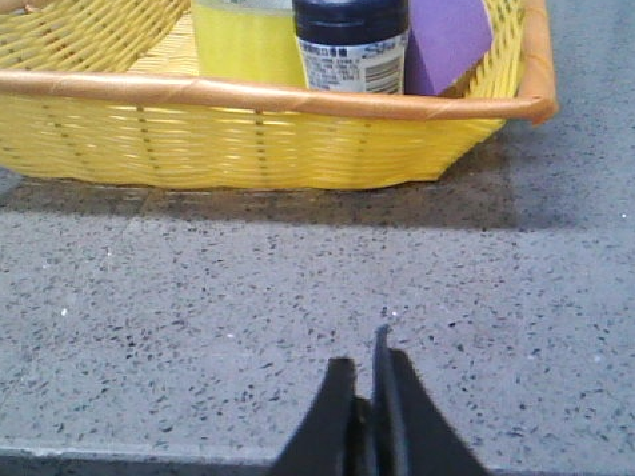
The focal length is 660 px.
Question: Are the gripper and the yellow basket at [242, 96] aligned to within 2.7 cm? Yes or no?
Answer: no

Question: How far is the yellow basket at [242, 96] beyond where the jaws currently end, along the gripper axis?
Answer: 14.0 cm

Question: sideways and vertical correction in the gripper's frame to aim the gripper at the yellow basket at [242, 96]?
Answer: 4.6 cm to the left / 3.1 cm up

